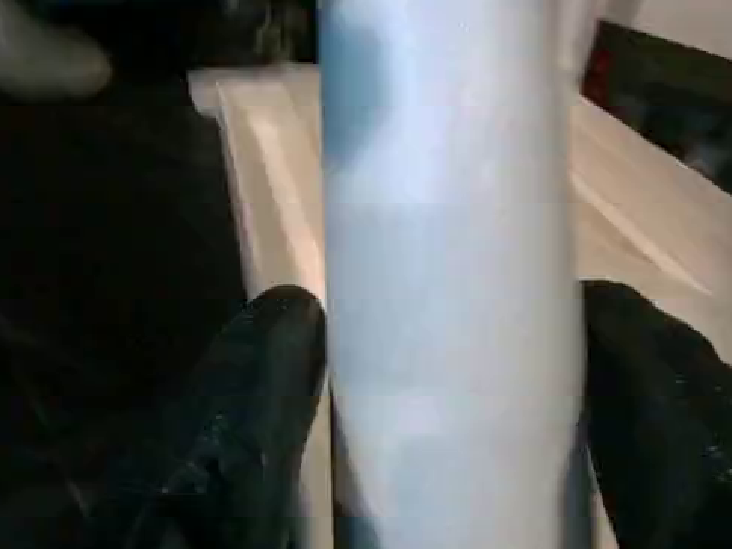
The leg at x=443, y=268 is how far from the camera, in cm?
7.8

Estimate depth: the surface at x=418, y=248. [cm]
7.9

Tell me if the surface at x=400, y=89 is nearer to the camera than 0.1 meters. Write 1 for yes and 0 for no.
1

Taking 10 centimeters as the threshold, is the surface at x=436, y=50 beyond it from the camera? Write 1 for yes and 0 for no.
0

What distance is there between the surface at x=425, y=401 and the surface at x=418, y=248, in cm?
2.0

